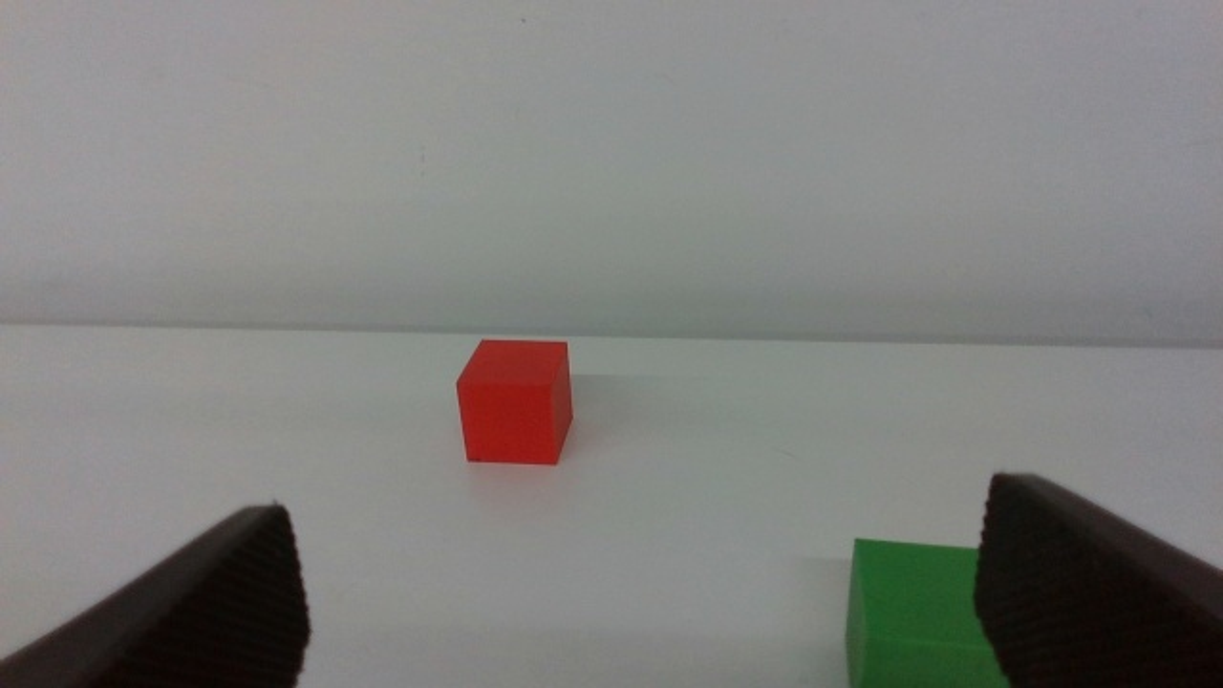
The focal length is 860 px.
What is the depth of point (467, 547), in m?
0.40
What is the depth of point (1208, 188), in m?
0.57
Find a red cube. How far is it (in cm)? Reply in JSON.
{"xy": [513, 402], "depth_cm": 44.1}
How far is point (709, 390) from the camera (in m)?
0.52
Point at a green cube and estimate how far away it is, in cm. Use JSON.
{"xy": [920, 610], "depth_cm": 28.2}
